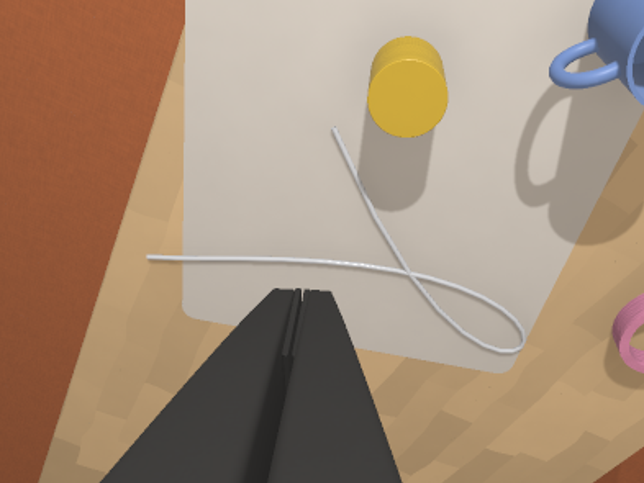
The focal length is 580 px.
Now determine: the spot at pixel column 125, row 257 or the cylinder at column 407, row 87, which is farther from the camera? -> the spot at pixel column 125, row 257
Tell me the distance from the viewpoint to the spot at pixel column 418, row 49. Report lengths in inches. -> about 15.8 in
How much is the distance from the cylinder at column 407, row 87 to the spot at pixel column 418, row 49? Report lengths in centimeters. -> about 3.1 cm
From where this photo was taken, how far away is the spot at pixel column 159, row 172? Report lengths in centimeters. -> about 51.6 cm
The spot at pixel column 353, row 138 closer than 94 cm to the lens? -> yes
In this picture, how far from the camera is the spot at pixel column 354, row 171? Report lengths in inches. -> about 19.2 in
